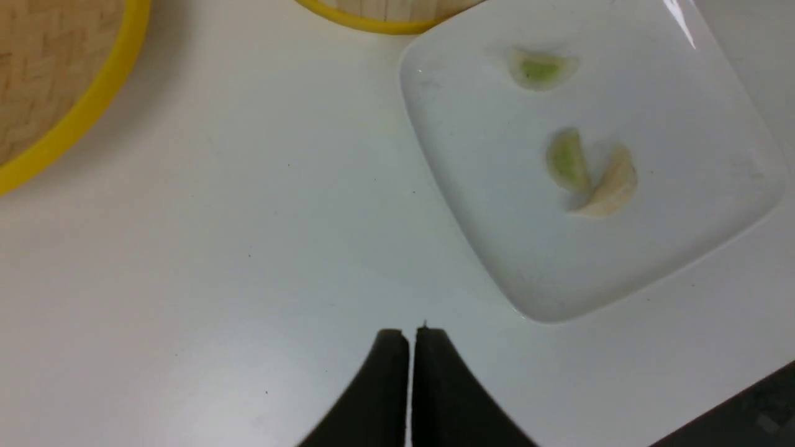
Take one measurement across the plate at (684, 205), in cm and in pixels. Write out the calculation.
Actual size ~ 23.8 cm
Edge pixels: (449, 207), (724, 57)
Size in the image = sqrt((724 - 449)**2 + (207 - 57)**2) = 313 px
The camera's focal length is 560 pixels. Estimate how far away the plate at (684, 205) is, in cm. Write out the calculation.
Depth = focal length * actual size / size in the image = 560 * 23.8 / 313 = 42.6 cm
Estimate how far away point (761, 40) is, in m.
0.444
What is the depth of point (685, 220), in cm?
41.7
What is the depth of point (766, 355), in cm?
41.4
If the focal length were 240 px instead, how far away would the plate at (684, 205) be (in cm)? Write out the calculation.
Depth = focal length * actual size / size in the image = 240 * 23.8 / 313 = 18.2 cm
